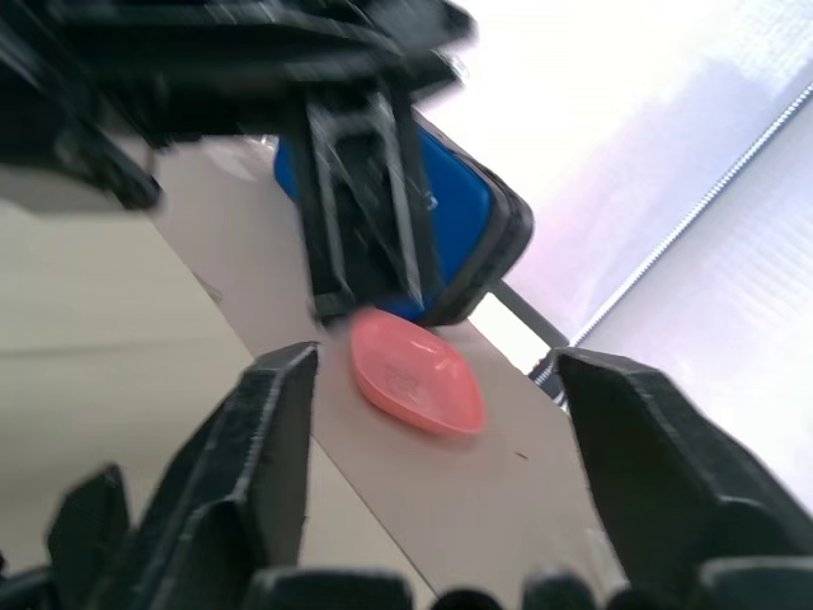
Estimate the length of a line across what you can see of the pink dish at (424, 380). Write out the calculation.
Actual size ≈ 15.1 cm
Opposite edges: (349, 343), (484, 411)
Apparent size = √((484 − 349)² + (411 − 343)²) = 151 px
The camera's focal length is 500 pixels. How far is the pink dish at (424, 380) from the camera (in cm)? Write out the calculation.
Depth = focal length × actual size ÷ apparent size = 500 × 15.1 ÷ 151 = 50.0 cm
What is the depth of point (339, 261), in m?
0.100
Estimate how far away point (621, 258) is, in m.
0.825
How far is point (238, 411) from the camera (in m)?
0.071
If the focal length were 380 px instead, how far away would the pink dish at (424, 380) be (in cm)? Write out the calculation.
Depth = focal length × actual size ÷ apparent size = 380 × 15.1 ÷ 151 = 38.0 cm
